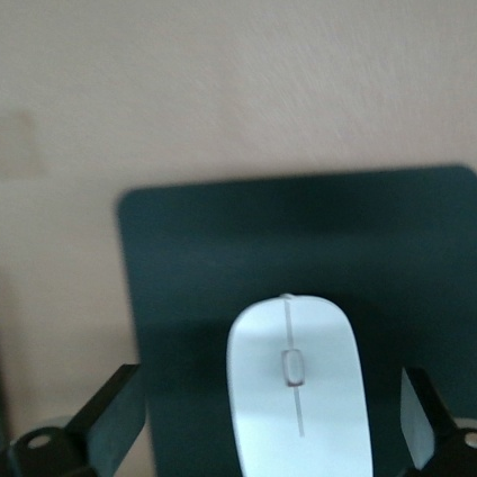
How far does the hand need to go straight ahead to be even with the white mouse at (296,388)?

Around 2.2 centimeters

